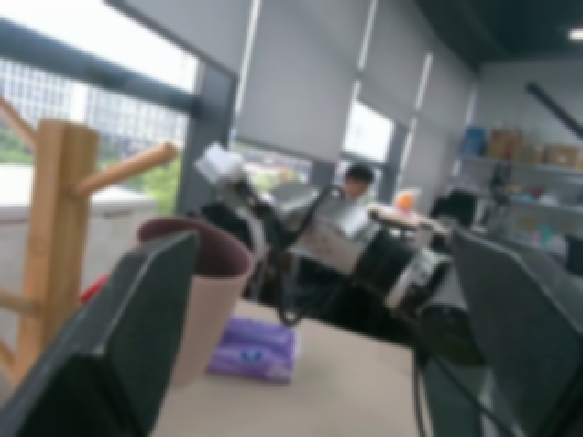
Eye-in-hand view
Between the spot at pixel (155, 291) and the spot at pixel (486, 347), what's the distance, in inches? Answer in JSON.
{"estimate_in": 3.1}
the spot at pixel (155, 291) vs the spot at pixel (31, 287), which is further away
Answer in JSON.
{"estimate": "spot at pixel (31, 287)"}
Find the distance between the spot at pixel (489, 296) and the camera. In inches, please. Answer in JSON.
{"estimate_in": 3.1}
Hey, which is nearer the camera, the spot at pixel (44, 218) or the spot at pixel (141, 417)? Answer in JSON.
{"estimate": "spot at pixel (141, 417)"}
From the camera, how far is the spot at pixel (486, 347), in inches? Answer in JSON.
{"estimate_in": 3.4}
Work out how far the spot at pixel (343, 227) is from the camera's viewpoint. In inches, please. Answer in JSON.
{"estimate_in": 13.5}
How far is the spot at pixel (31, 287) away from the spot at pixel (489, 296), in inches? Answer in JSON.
{"estimate_in": 9.2}
